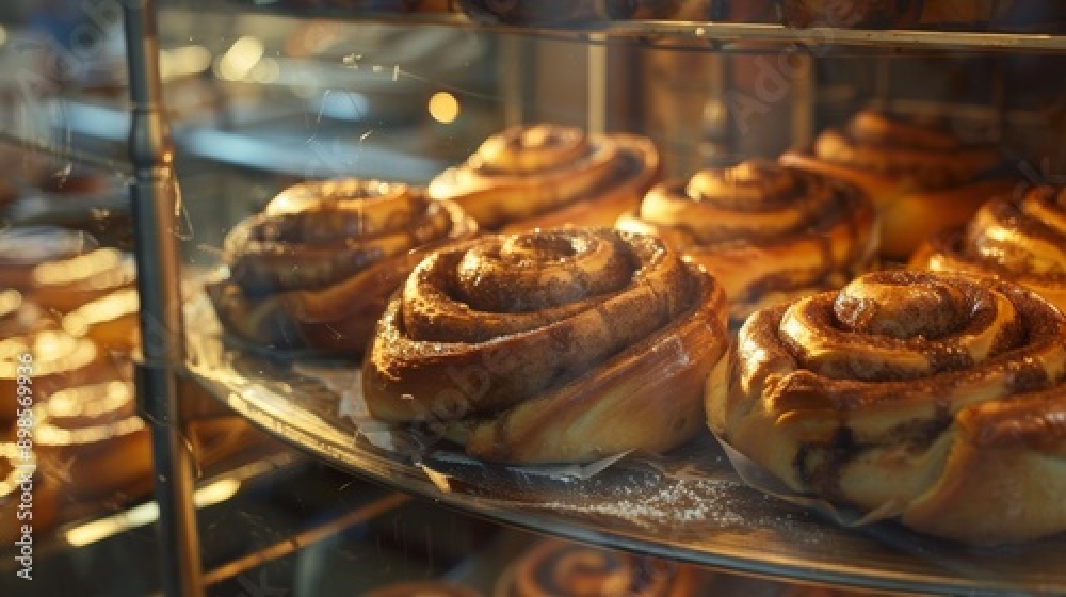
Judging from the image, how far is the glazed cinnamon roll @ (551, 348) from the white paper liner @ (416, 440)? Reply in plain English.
Just about 52 mm.

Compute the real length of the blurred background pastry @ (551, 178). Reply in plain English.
I'd guess 91 mm.

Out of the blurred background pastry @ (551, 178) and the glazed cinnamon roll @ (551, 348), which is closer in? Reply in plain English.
It's the glazed cinnamon roll.

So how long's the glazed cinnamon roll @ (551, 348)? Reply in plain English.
Best guess, 105 mm.

